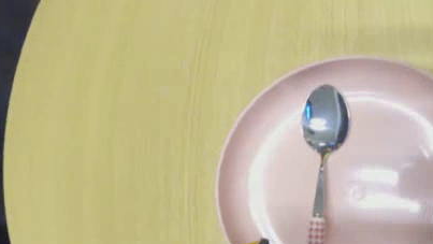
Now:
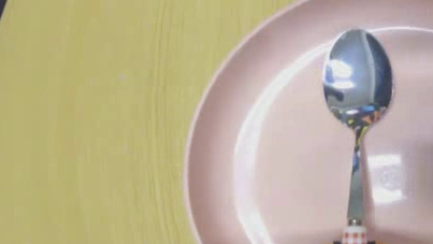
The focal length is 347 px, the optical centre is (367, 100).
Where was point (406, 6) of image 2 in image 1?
[379, 75]
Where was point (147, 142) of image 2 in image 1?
[181, 143]
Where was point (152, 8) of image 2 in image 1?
[192, 35]
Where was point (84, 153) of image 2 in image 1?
[123, 143]
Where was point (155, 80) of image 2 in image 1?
[192, 96]
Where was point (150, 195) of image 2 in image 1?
[179, 182]
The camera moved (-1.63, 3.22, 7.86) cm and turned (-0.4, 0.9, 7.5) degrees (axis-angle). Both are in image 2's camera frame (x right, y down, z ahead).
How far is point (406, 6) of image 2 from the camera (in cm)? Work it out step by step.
Match in image 1: (379, 75)
Lens distortion: too large to triangulate
Depth ~ 17.6 cm
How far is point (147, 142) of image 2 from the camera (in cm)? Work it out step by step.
Match in image 1: (181, 143)
Lens distortion: too large to triangulate
Depth ~ 20.1 cm
